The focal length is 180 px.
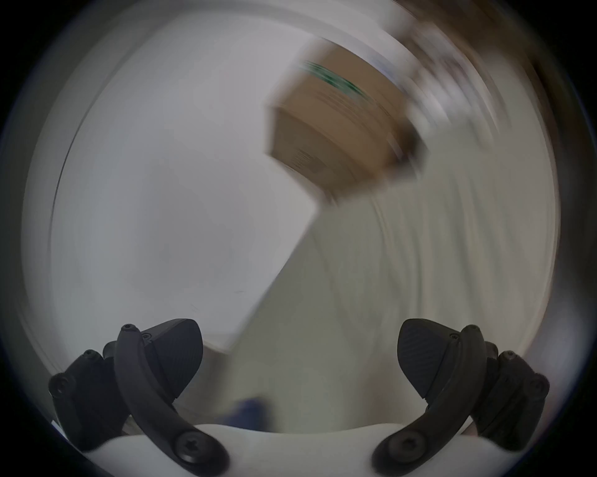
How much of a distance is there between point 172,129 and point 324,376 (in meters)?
1.61

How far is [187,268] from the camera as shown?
1089mm

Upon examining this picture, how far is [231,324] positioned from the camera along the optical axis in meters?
1.21

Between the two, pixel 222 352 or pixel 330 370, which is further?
pixel 222 352

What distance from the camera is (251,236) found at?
3.801 ft

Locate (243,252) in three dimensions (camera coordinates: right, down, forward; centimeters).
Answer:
(-37.1, 8.9, 116.2)

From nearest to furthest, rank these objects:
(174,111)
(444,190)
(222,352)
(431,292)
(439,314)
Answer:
1. (439,314)
2. (431,292)
3. (444,190)
4. (174,111)
5. (222,352)

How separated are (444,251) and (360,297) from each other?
246 millimetres

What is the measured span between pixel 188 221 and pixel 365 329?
3.880 ft

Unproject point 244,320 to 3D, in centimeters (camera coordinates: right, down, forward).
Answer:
(-41.4, 63.4, 123.3)

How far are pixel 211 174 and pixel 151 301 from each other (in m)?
1.12

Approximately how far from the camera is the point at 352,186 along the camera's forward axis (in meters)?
0.83

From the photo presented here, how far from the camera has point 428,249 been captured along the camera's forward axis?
326 mm

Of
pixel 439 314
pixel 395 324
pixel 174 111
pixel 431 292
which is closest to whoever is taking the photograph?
pixel 439 314

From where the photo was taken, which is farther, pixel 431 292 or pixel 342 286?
pixel 342 286

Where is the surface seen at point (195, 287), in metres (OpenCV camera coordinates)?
(-0.749, 0.352, 1.119)

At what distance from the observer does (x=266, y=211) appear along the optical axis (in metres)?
1.15

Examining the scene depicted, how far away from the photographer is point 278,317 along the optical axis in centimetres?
80.0

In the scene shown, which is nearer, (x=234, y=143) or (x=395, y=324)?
(x=395, y=324)

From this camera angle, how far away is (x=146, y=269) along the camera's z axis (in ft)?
3.31

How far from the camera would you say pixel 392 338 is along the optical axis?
288 millimetres

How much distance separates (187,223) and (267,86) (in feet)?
3.85

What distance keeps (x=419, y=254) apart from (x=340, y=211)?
0.57 metres
